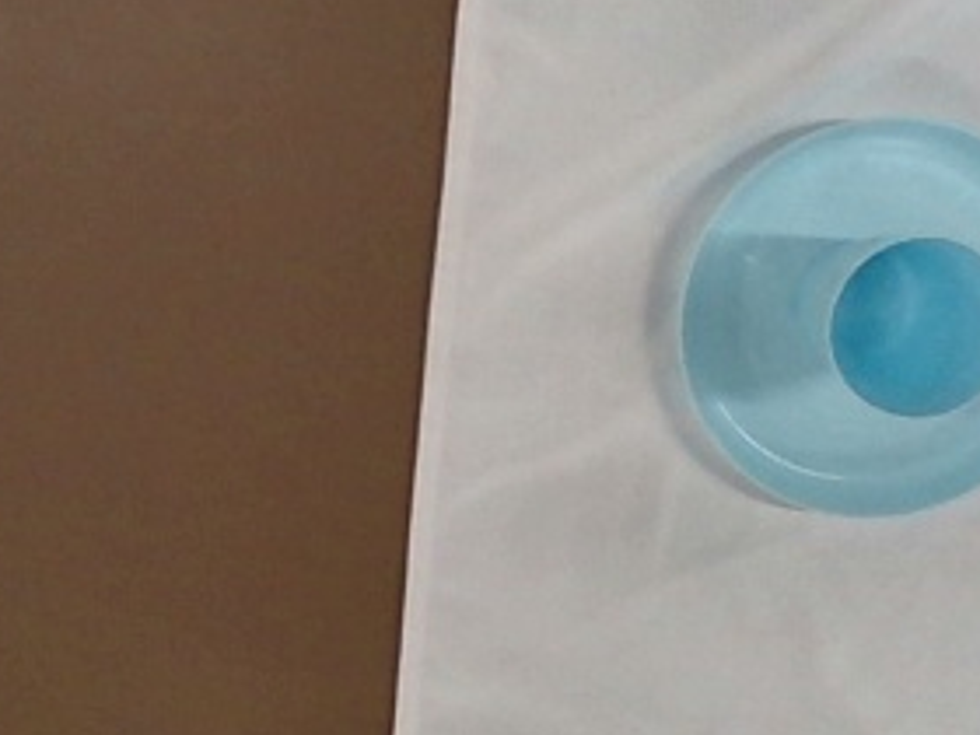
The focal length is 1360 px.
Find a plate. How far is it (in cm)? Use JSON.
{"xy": [743, 369], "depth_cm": 63.5}
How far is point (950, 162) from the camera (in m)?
0.616
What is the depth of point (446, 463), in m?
0.655
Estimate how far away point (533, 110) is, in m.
0.621
